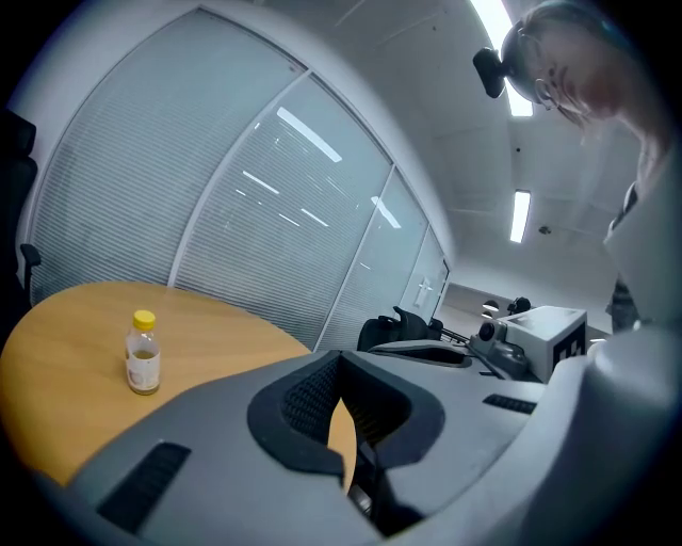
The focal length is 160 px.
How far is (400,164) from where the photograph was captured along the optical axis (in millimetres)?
1438

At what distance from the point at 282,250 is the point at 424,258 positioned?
210.5 centimetres

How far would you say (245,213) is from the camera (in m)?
0.788

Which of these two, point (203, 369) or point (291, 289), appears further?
point (291, 289)

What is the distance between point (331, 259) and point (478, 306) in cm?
493.2

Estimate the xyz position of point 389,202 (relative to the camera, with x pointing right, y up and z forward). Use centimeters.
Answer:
(48.2, 70.6, 149.4)

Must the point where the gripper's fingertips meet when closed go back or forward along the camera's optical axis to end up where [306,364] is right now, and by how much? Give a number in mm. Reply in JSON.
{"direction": "back", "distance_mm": 24}

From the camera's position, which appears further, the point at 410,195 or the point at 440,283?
the point at 440,283

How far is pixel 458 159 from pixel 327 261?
2.664 meters

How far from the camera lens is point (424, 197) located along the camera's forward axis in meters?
1.920

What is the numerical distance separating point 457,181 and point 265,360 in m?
3.497

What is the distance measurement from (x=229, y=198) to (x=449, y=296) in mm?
5122

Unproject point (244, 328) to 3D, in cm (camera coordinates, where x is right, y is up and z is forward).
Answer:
(-43.5, -25.4, 64.3)

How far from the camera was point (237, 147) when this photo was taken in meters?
0.640

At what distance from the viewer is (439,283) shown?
10.236 feet

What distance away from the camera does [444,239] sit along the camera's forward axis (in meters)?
2.690

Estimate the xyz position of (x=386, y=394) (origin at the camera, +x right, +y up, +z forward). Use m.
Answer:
(0.021, -0.056, 0.063)

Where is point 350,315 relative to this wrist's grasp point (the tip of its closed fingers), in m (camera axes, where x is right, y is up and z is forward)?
(0.078, -0.354, 1.405)

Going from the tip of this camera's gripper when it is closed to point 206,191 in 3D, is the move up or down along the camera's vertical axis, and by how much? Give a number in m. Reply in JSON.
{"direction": "up", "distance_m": 0.460}

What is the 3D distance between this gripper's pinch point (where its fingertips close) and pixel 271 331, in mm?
775

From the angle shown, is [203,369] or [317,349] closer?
[203,369]

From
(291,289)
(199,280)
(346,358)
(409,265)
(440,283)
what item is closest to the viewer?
(346,358)

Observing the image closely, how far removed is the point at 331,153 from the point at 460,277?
13.174 ft

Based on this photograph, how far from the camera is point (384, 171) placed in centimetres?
135.8

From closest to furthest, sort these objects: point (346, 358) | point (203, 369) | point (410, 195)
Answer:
point (346, 358) < point (203, 369) < point (410, 195)

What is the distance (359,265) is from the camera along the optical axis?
143.2cm

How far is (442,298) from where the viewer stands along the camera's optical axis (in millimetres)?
3474
